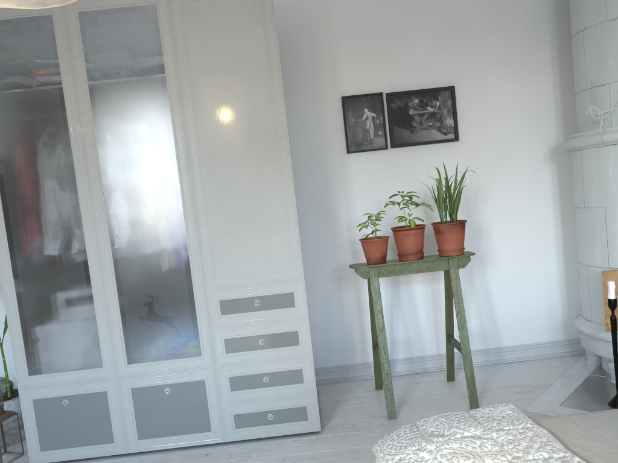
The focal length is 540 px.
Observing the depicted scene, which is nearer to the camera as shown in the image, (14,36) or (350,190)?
(350,190)

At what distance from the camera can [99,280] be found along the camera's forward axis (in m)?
2.55

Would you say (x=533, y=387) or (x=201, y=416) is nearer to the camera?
(x=201, y=416)

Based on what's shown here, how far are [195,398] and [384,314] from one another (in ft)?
4.29

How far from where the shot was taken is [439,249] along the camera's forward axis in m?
2.86

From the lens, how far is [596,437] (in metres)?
1.24

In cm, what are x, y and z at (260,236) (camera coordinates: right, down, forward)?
(-23, -2, 256)

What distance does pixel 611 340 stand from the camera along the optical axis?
2.78 meters

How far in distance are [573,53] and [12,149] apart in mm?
5057

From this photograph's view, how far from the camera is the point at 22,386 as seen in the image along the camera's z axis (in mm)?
2583

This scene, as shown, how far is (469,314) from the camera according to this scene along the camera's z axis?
11.1ft

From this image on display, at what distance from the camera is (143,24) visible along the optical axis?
5.44 meters

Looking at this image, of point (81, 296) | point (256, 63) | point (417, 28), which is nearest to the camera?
point (256, 63)

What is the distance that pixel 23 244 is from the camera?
5.13 m

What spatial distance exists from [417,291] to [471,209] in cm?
61

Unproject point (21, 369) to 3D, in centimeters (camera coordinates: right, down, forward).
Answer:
(-138, 62, 257)

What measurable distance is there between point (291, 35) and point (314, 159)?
0.75m

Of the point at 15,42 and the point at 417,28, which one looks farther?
the point at 15,42

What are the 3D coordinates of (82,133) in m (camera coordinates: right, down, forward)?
(-1.05, -0.50, 2.49)

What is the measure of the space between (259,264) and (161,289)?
2.75 m

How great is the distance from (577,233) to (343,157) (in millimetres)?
1402

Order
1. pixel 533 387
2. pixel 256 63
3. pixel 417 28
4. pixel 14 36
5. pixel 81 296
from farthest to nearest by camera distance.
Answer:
1. pixel 14 36
2. pixel 81 296
3. pixel 417 28
4. pixel 533 387
5. pixel 256 63

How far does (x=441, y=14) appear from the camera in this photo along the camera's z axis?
10.5 ft
